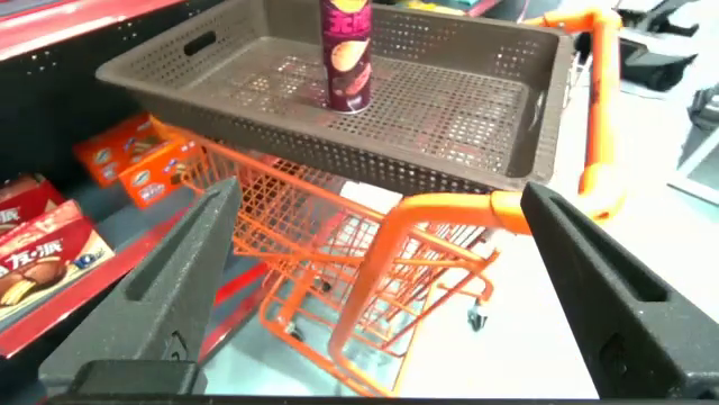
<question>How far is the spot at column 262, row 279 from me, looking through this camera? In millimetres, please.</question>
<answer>1081 mm</answer>
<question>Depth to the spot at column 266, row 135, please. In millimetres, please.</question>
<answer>395 mm</answer>
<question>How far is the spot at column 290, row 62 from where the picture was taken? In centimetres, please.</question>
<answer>59.8 cm</answer>
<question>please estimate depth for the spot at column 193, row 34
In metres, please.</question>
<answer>0.557 m</answer>
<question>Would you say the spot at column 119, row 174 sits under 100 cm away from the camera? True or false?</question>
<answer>True</answer>
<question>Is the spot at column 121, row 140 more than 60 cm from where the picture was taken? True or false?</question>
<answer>True</answer>
